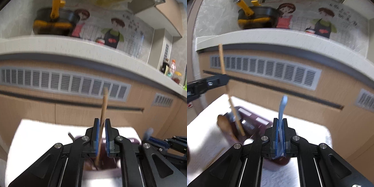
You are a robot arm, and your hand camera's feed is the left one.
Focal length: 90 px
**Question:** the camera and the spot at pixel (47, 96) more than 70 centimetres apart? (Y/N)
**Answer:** N

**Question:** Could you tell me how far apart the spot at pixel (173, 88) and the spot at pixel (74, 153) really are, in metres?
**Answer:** Approximately 0.617 metres.

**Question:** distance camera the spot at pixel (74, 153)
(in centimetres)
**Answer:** Roughly 6.0 centimetres from the viewpoint.

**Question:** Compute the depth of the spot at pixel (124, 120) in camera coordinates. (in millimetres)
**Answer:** It's roughly 420 millimetres from the lens.

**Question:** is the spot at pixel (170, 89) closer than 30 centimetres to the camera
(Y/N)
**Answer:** N

